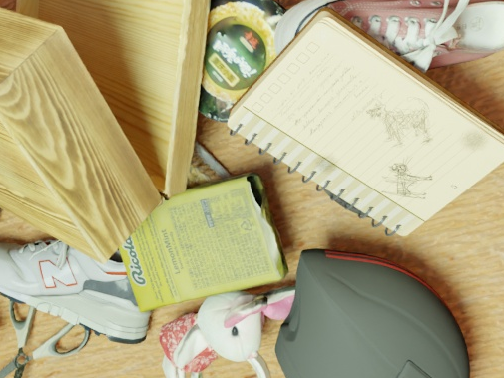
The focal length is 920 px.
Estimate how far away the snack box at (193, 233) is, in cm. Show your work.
Edges: (125, 265), (274, 226)
Actual size ≈ 16.5 cm
Size in the image = √((274 - 125)² + (265 - 226)²) = 154 px
Distance from the camera = focal length · actual size / size in the image = 920 · 16.5 / 154 = 98.6 cm
